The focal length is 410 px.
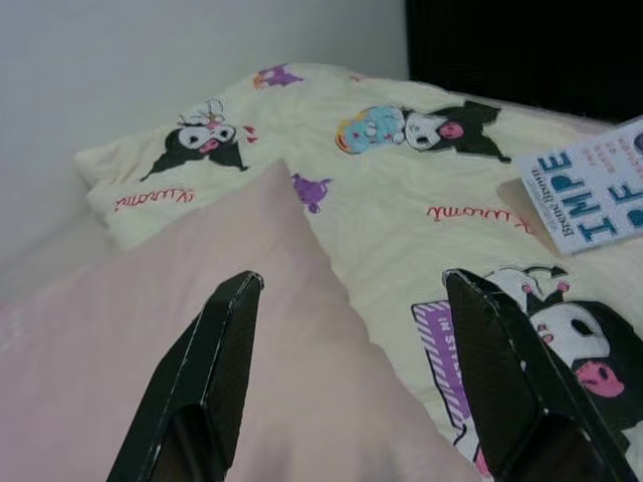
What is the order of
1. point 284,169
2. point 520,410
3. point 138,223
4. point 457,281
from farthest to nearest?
point 138,223
point 284,169
point 457,281
point 520,410

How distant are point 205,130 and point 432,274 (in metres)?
0.589

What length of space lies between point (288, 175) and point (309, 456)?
0.353 m

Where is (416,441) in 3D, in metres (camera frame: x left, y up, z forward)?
(-0.065, -0.146, 0.297)

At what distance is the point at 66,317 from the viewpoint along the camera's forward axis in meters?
0.390

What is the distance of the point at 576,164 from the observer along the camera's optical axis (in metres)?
0.566

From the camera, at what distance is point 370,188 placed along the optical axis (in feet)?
2.164

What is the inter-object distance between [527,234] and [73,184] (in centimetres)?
82.2

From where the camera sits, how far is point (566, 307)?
44.4 cm

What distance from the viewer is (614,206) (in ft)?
1.747

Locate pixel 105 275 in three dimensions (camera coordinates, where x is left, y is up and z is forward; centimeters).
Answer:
(23.1, -3.6, 42.6)

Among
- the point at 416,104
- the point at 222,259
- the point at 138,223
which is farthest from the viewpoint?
the point at 416,104

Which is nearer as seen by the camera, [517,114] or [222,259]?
[222,259]

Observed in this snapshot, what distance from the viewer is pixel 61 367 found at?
0.349 meters

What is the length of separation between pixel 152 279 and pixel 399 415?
26.2cm

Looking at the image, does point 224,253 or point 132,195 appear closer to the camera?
point 224,253

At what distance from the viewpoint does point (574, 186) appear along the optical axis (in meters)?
0.552

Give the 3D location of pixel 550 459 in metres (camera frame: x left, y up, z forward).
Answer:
(-0.038, -0.037, 0.069)

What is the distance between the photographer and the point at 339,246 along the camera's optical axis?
57.6cm

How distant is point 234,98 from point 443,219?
0.570 m

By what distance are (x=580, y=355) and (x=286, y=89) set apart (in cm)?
74.4

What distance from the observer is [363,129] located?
0.773m

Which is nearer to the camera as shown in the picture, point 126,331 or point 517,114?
point 126,331
